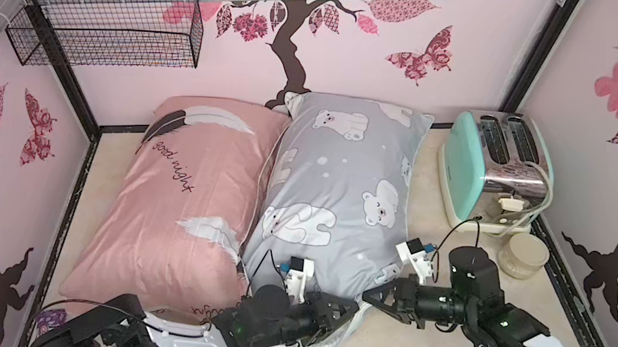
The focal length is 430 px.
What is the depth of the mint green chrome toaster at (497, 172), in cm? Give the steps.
Edge pixels: (440, 172), (554, 172)
Physical size ≈ 24.9 cm
Size in pixels = 554 - 440 = 114 px
Distance from the camera = focal length * physical size / size in pixels = 430 * 24.9 / 114 = 93.9 cm
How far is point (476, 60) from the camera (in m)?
1.149
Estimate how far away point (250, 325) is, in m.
0.628
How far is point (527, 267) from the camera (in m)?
0.906
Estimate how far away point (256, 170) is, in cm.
105.1
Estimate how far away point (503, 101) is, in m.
1.219
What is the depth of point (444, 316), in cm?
68.5
